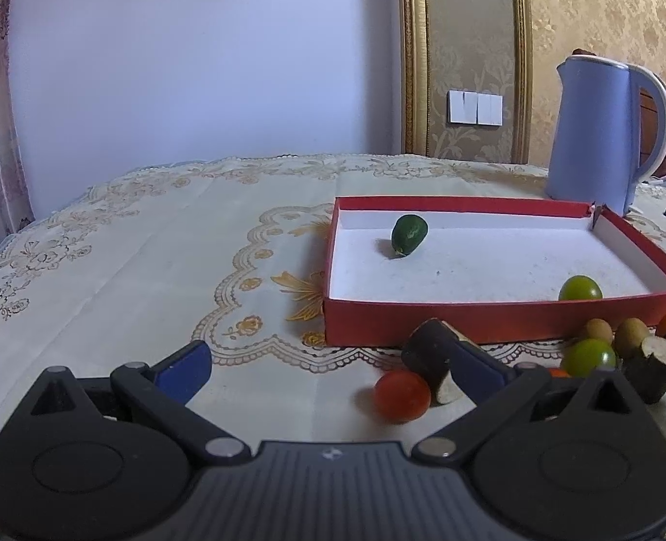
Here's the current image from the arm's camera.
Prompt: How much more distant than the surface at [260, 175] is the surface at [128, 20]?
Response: About 154 mm

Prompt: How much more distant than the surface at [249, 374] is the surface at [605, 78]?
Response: About 144 mm

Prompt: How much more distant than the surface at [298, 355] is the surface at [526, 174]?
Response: About 397 mm

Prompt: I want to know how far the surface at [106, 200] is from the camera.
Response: About 530 mm

